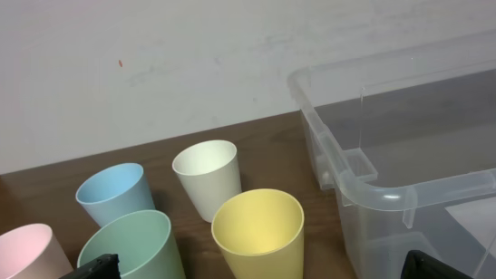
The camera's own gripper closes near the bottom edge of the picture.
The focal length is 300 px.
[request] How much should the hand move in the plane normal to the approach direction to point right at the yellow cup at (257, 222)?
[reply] You'd move 0.1 inches right and 4.0 inches down.
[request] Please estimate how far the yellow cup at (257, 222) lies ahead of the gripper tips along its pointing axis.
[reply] Around 6.2 inches forward.
